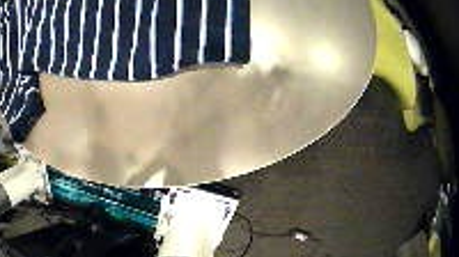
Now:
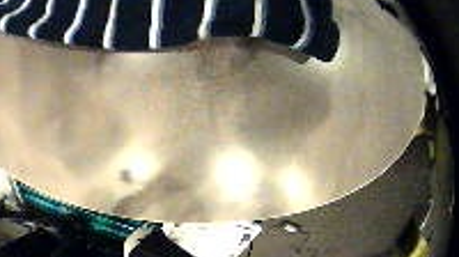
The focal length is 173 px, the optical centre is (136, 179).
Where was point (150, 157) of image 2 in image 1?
[142, 140]
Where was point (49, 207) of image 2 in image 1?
[73, 199]
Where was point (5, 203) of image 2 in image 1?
[35, 197]
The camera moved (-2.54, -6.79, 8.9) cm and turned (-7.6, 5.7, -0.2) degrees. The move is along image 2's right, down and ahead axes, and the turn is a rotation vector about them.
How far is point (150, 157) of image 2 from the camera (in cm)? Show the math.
In image 1: (142, 140)
Lens distortion: small
Corrected for the turn = (142, 140) rotated by (7.6, -5.7, 0.2) degrees = (125, 115)
Disparity in y = 115 - 157 = -42 px
Pixels from centre = 115 - 179 = -64 px
Depth = (focal length * move down - pixels from centre * move ahead) / disparity = (173 * (-6.79) - (-64) * 8.9) / (-42) = (-1174.67 - (-569.6)) / (-42) = -605.07 / (-42) = 14.4 cm
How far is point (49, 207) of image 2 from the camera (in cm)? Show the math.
In image 1: (73, 199)
Lens distortion: too large to triangulate
Depth by eye: about 35.6 cm
